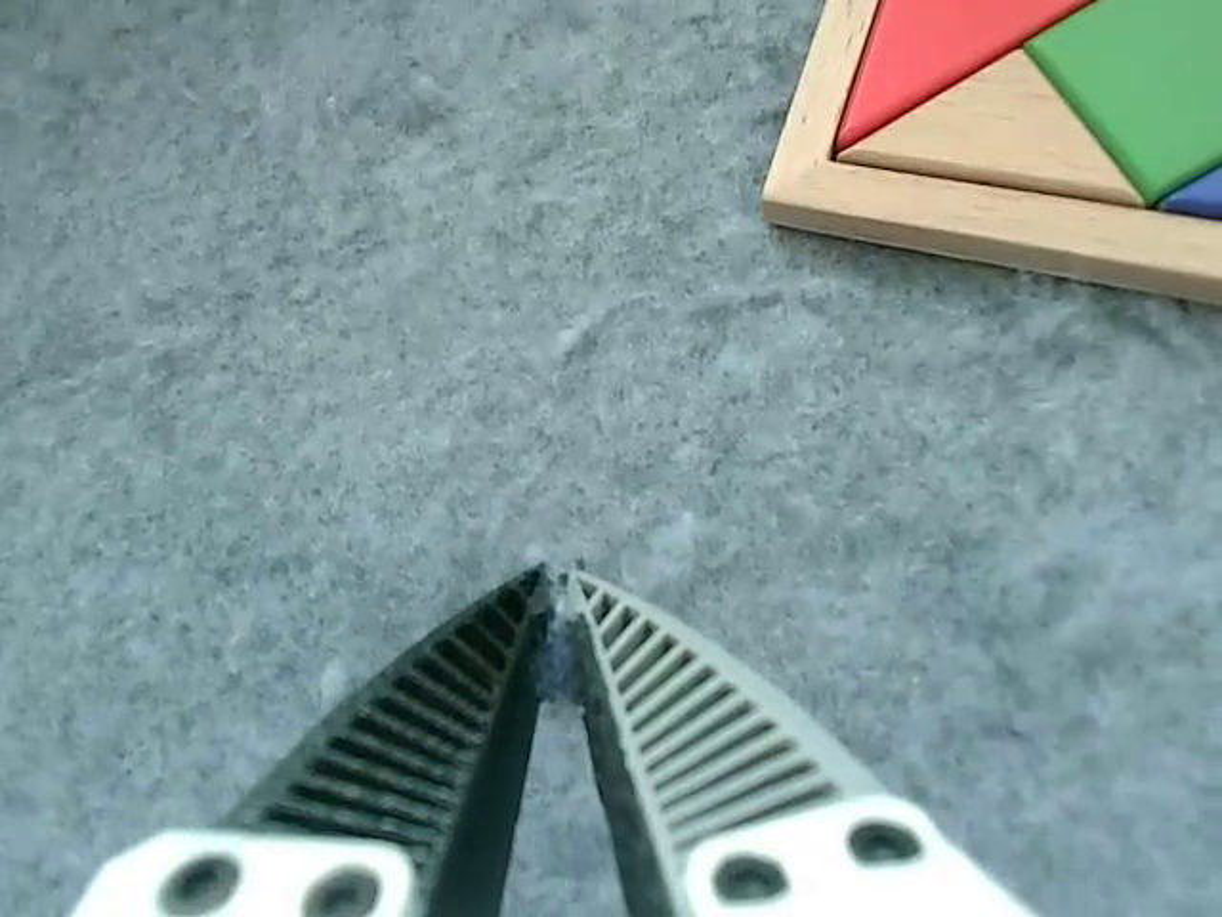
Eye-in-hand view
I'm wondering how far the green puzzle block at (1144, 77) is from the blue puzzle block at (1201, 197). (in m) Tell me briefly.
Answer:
Estimated: 0.023 metres.
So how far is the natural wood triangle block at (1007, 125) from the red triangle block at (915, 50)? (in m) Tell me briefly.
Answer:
Around 0.022 metres.
